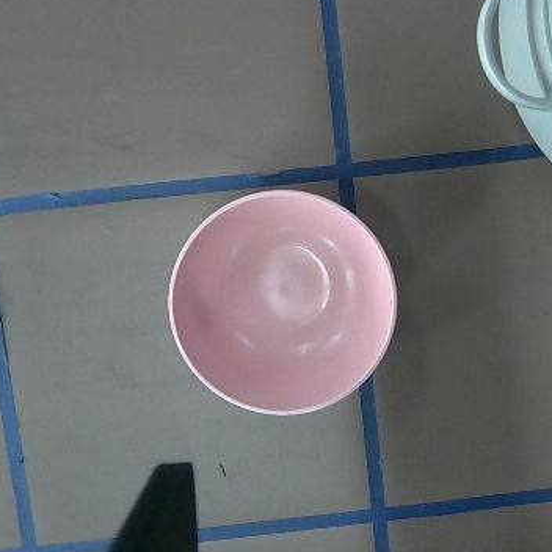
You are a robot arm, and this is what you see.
<question>Determine the physical width of the pink bowl seen at column 283, row 289.</question>
<answer>Somewhere near 134 millimetres.</answer>
<question>Please tell me the depth of the pink bowl seen at column 283, row 289 as seen from the camera.</question>
<answer>471 millimetres from the camera.</answer>
